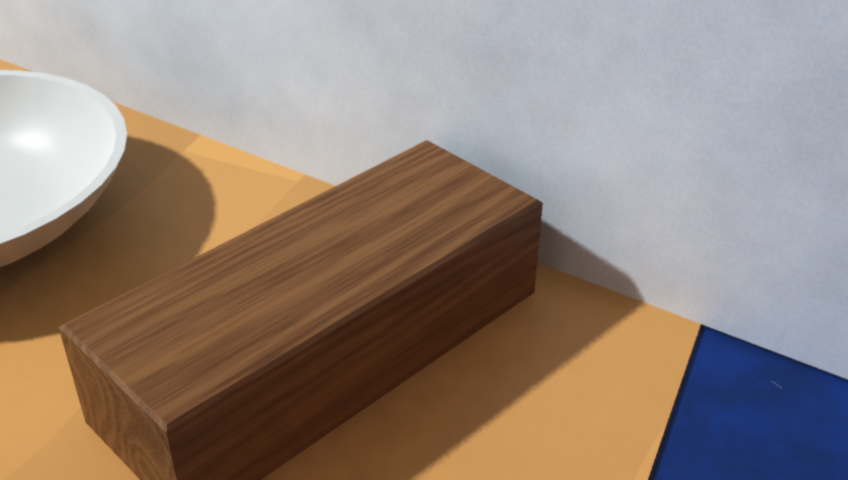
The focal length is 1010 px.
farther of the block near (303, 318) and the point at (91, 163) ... The point at (91, 163).
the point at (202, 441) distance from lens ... 19.1 cm.
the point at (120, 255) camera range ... 27.1 cm.
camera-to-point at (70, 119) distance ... 29.9 cm.
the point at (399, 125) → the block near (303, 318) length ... 8.2 cm.
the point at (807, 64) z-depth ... 20.2 cm.
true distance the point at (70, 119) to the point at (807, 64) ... 20.5 cm.
